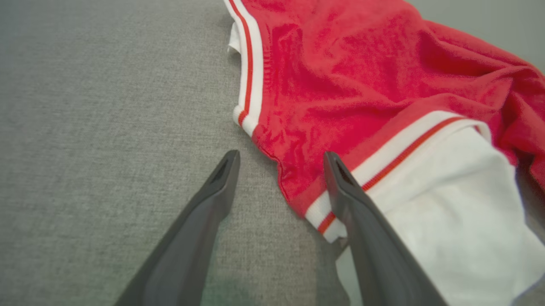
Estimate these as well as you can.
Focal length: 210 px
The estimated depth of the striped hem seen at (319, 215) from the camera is 9.3 centimeters.
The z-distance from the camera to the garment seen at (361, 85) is 13.6 centimeters.
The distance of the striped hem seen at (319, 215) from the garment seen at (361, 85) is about 9.1 centimeters.
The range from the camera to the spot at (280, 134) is 12.3 centimeters.
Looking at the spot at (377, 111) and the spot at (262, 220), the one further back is the spot at (377, 111).
